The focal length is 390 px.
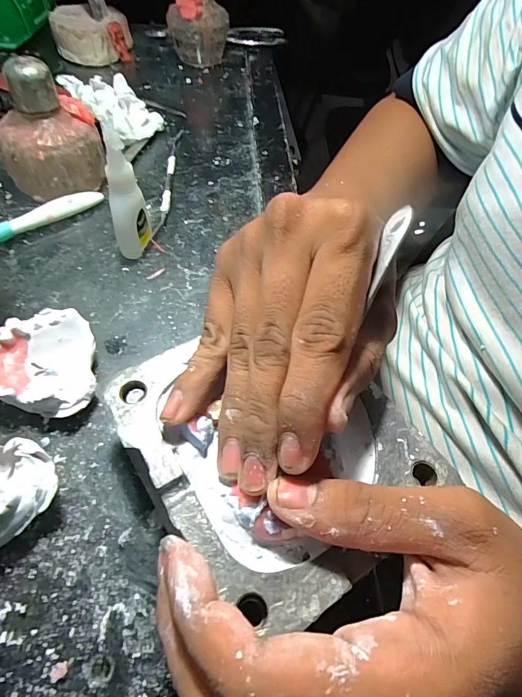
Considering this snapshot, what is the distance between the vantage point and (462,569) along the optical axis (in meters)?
0.125

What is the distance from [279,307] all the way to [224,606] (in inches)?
3.92

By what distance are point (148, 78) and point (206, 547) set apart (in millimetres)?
519

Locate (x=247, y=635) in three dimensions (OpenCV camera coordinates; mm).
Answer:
(-4, 79, 106)

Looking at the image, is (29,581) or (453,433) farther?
(453,433)

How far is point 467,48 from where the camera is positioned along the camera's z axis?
279 millimetres

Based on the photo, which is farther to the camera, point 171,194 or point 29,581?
point 171,194

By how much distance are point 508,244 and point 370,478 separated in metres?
0.161

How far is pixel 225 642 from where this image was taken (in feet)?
0.344

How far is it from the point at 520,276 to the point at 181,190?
26.7 cm

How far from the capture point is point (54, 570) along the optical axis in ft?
0.557

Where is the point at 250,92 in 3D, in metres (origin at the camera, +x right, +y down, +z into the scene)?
(-0.012, -0.307, 0.464)

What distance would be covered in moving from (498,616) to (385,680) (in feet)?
0.127

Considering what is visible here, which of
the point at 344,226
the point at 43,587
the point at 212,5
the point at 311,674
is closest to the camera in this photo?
the point at 311,674

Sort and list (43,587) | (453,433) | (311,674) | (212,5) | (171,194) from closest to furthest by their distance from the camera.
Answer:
(311,674) < (43,587) < (453,433) < (171,194) < (212,5)

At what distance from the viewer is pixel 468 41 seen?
28.0 cm

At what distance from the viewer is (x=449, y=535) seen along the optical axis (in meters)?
0.127

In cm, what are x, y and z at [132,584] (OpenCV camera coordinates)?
(-5.6, 10.3, 16.9)

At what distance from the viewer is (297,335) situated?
0.476 ft

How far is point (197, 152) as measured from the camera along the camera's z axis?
1.237 ft

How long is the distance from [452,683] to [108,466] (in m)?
0.163

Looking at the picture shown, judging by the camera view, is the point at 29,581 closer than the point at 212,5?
Yes

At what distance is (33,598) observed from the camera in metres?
0.163
